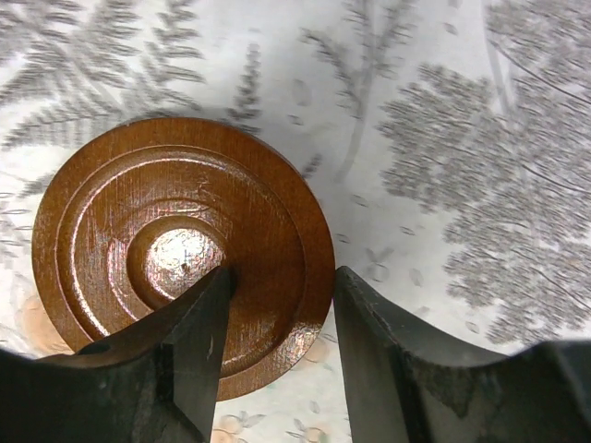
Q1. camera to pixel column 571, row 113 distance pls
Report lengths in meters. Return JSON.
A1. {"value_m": 0.142}

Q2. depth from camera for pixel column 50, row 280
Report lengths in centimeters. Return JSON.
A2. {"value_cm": 14.2}

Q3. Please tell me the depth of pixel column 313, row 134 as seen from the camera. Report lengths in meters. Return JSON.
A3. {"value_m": 0.142}

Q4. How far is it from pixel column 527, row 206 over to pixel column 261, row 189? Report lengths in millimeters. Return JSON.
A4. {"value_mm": 99}

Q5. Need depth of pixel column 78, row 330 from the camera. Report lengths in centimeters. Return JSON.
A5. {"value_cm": 14.7}

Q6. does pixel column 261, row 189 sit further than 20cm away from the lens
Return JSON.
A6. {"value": false}

